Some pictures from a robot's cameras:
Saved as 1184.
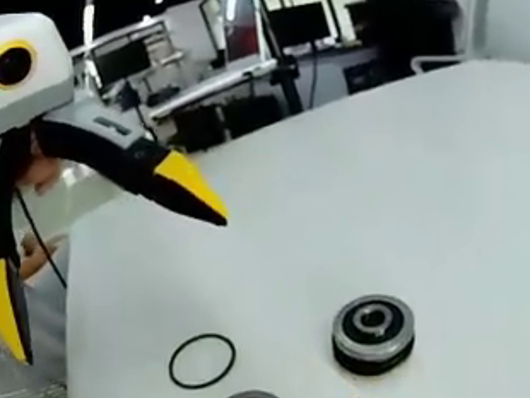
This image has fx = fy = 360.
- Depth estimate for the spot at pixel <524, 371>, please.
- About 12.6 cm.
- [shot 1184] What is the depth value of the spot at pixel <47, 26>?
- About 15.7 cm.
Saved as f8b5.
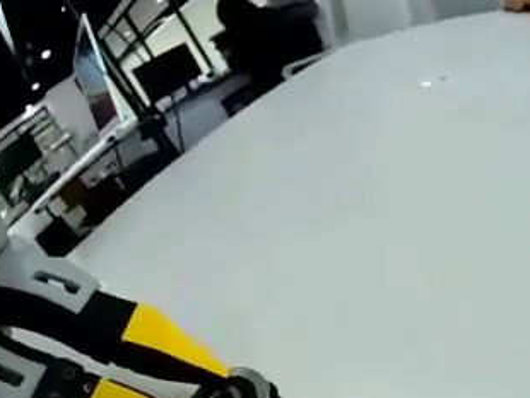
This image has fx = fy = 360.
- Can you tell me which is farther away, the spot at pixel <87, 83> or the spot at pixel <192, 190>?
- The spot at pixel <87, 83>.
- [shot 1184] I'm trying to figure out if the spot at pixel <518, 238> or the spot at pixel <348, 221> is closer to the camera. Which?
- The spot at pixel <518, 238>.
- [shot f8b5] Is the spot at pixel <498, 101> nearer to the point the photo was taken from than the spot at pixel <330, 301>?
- No.
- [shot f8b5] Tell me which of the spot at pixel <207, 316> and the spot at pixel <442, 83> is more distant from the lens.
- The spot at pixel <442, 83>.
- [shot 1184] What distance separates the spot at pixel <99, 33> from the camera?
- About 436.2 cm.
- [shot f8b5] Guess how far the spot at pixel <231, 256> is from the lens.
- About 26.6 cm.
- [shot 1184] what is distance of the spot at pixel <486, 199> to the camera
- About 26.5 cm.
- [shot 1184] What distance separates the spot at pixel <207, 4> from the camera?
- About 458.7 cm.
